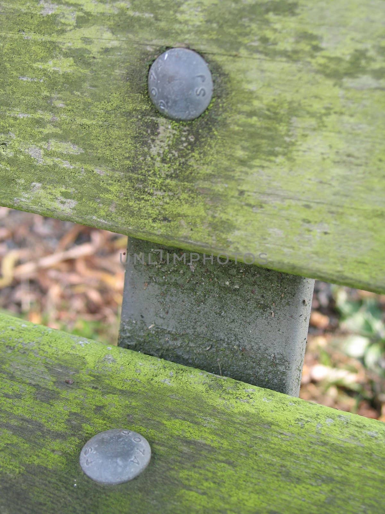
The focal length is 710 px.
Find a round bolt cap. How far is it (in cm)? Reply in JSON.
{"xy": [180, 84], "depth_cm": 19.2}
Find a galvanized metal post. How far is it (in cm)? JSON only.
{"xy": [215, 315], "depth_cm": 24.6}
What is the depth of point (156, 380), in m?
0.228
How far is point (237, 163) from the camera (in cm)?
19.6
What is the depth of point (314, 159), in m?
0.190
